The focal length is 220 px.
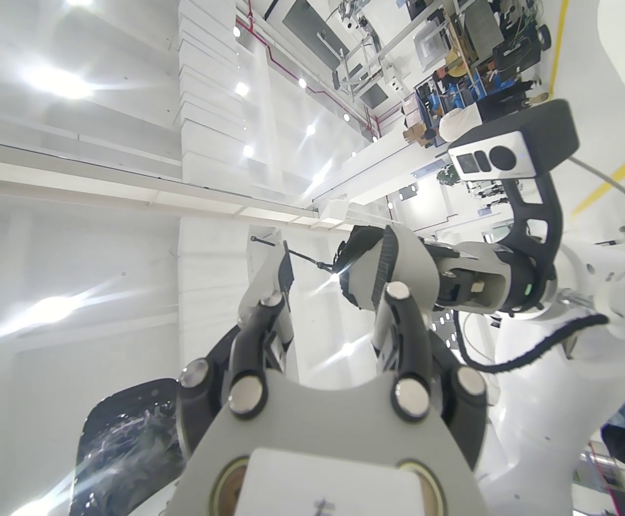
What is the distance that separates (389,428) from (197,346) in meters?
3.257

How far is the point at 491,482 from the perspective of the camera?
0.297 m

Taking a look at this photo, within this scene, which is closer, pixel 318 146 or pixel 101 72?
pixel 101 72

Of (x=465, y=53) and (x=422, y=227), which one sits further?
(x=422, y=227)

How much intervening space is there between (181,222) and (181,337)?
4.770ft

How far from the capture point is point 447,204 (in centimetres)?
641.9

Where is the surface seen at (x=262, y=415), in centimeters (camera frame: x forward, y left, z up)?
(5.9, 1.8, -4.7)

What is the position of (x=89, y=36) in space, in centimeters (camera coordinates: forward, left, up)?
(307.4, 346.8, 293.2)

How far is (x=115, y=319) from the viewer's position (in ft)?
7.775

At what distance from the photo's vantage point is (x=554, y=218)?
15.7cm

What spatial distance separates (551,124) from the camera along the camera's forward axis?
0.135 m

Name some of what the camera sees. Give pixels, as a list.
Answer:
- tie (307,258)

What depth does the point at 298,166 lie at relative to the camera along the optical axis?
5249 millimetres

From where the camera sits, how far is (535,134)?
134 millimetres

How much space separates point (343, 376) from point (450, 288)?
5.437m

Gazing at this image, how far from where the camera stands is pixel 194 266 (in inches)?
113.16

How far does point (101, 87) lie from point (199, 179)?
6.392 feet

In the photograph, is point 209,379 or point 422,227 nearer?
point 209,379
